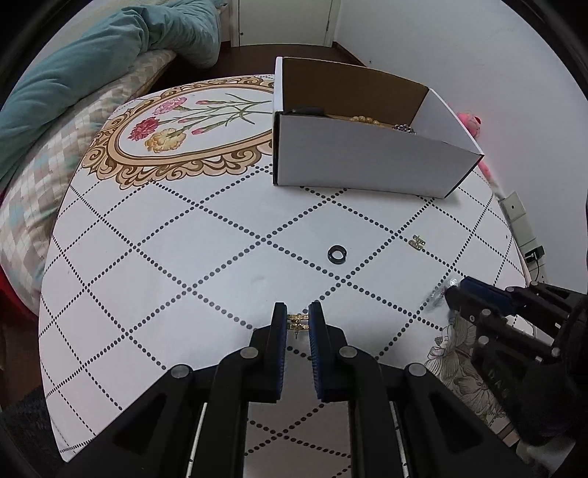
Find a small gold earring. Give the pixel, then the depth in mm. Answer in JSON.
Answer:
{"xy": [297, 321], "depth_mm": 125}

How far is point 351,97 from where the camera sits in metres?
0.20

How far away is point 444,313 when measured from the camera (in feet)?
0.49

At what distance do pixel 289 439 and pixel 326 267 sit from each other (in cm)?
12.1

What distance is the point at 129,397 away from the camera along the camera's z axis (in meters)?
0.10

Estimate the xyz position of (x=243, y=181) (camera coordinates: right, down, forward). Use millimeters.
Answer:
(-43, -56, 178)

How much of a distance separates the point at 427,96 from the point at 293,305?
0.27m

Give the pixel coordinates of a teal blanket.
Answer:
(92,67)

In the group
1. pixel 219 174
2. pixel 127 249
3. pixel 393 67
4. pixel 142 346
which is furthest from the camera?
pixel 393 67

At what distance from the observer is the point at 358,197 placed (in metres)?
0.18

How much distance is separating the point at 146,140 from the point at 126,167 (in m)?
0.04

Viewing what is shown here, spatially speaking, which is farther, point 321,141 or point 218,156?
point 218,156

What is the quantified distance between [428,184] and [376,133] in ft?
0.28

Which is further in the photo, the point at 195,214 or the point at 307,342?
the point at 195,214

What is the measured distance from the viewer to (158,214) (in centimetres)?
15.9

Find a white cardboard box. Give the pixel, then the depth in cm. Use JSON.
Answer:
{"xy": [367, 162], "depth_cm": 15.4}

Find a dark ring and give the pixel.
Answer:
[337, 253]

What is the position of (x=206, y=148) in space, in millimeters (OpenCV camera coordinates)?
(-87, -98, 191)

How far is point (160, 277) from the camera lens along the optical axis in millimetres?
140

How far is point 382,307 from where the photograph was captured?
14.7cm

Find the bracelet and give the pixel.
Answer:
(438, 293)

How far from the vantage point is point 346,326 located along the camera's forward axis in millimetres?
140
